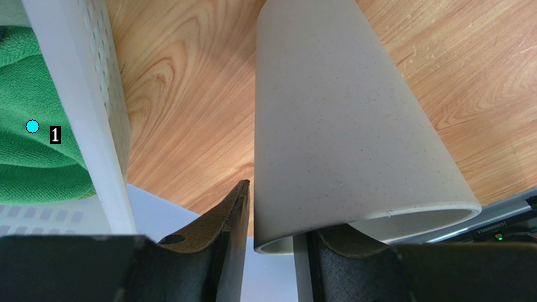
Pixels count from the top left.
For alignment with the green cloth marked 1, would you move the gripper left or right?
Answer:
left
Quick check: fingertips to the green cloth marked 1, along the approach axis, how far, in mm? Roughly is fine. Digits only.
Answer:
41
